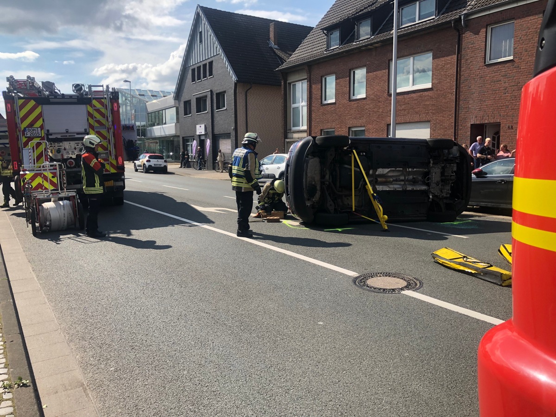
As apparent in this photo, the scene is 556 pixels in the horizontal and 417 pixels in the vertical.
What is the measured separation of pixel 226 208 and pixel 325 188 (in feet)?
14.1

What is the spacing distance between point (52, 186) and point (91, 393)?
330 inches

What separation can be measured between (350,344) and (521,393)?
8.08ft

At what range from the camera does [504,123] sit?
662 inches

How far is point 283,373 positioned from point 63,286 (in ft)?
11.8

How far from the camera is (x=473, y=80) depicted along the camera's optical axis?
17891mm

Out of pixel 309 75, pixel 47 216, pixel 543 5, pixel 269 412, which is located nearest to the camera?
pixel 269 412

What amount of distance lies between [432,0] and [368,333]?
19.5 m

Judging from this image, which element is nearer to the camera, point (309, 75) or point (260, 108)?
point (309, 75)

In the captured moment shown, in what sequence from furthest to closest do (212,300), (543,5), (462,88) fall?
(462,88)
(543,5)
(212,300)

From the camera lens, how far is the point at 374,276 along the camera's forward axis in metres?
5.96

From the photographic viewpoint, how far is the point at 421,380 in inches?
132

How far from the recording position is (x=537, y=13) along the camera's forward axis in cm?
1539

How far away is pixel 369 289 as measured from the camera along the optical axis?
5.43 m

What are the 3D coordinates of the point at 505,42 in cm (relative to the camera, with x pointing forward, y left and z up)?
(1681, -812, 591)

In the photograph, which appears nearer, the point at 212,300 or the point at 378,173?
the point at 212,300

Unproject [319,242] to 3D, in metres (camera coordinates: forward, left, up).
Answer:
(8.12, -0.71, -0.59)

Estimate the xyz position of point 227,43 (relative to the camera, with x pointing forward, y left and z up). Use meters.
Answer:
(34.72, 3.70, 12.13)

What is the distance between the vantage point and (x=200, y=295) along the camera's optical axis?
5.36 metres

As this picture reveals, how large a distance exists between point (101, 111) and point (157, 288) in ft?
28.7

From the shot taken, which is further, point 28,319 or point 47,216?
point 47,216

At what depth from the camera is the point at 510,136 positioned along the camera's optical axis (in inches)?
653

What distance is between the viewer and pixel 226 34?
3525cm
